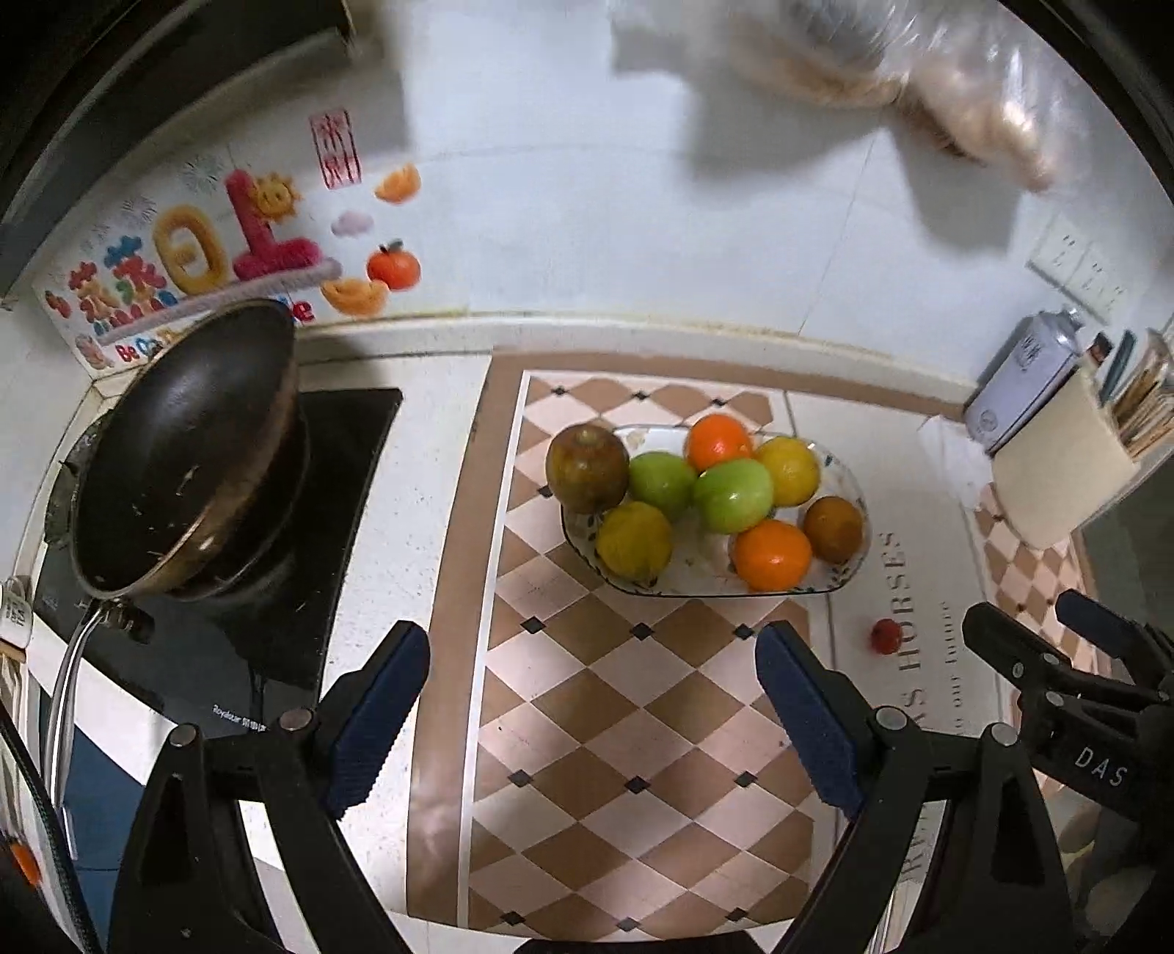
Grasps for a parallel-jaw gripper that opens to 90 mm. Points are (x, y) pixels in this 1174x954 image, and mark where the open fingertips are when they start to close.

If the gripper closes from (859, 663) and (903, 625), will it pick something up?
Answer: Yes

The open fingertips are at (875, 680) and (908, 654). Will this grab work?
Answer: No

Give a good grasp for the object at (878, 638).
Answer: [[864, 622], [896, 658]]

